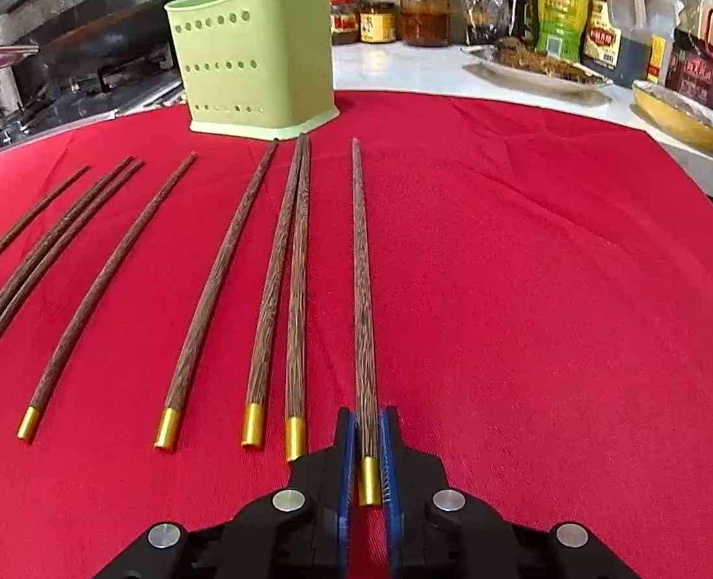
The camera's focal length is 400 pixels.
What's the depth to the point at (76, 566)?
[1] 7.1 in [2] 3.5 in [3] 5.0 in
2
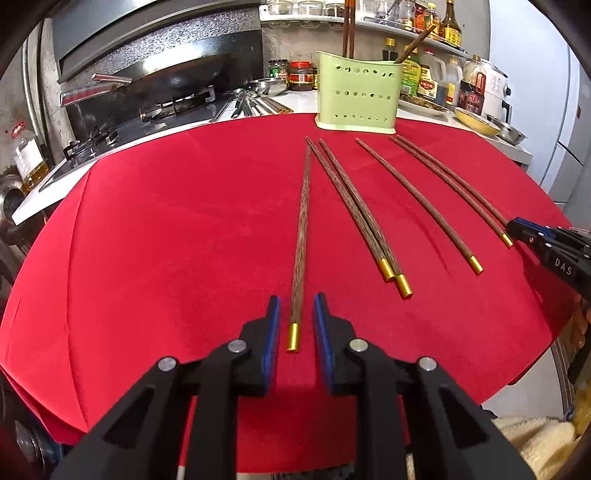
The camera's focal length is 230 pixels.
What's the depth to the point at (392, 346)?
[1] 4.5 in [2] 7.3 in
1
